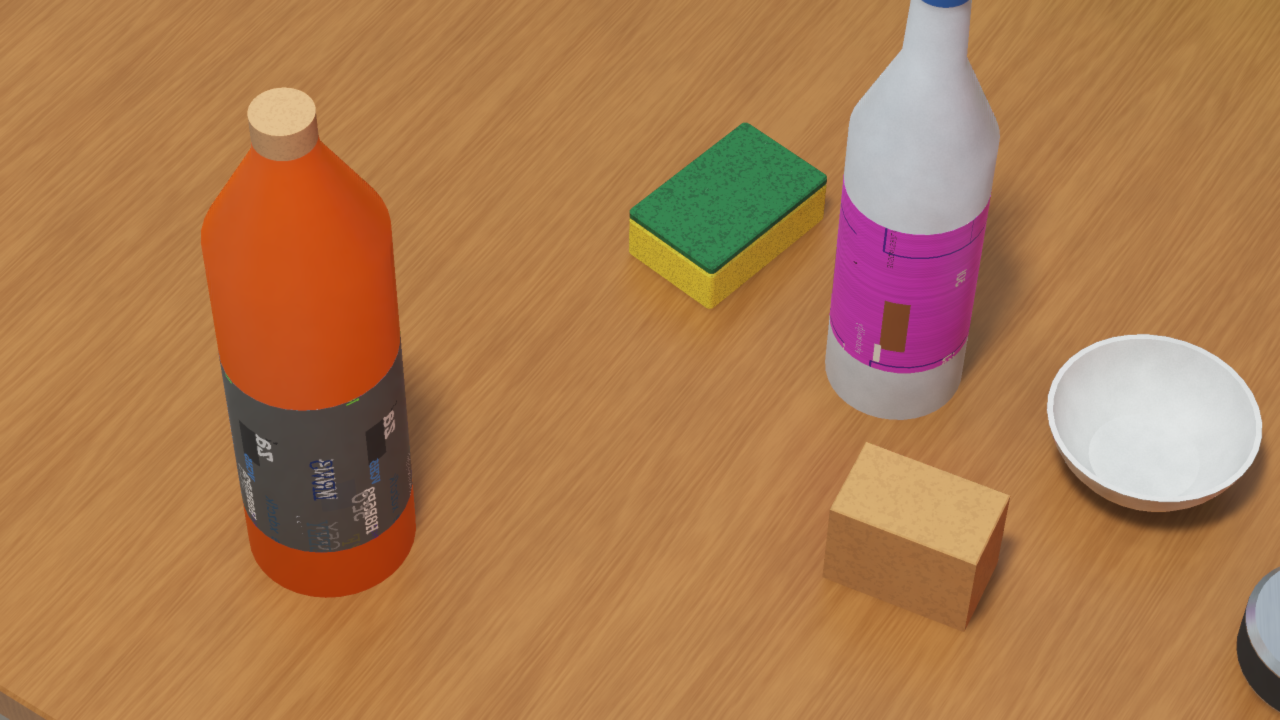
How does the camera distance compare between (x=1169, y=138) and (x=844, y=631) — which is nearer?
(x=844, y=631)

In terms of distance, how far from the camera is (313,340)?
1.275 metres

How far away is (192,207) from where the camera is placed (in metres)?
1.607

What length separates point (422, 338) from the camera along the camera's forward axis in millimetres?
1545

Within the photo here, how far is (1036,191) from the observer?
1.623m

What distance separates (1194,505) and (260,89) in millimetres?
613

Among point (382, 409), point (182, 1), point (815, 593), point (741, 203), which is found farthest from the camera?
point (182, 1)

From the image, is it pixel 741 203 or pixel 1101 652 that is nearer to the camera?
pixel 1101 652

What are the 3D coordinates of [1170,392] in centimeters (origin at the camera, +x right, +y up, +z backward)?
(28.9, -1.8, -150.9)

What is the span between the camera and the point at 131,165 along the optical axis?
1.627 meters

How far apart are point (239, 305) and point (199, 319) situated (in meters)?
0.294

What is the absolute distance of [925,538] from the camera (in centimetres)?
138.7

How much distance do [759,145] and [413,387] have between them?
248 millimetres

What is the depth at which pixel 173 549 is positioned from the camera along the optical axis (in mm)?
1451

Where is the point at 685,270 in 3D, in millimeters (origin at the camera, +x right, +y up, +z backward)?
(26, 50, -1553)

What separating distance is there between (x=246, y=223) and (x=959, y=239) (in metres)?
0.377

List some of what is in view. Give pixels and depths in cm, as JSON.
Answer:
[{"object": "bottle", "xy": [311, 357], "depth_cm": 128.4}, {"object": "sponge", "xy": [727, 214], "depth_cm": 155.9}]

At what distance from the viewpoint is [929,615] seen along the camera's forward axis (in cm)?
142.6
